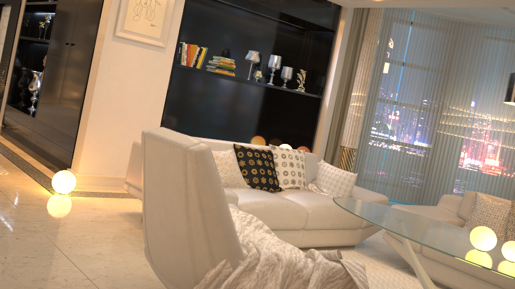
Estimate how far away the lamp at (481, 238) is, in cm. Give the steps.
Edge pixels: (469, 238), (497, 238)
True size ≈ 16.3 cm
Size in pixels = 497 - 469 = 28 px
Focal length ≈ 530 px
Distance = focal length * true size / size in pixels = 530 * 16.3 / 28 = 308.5 cm
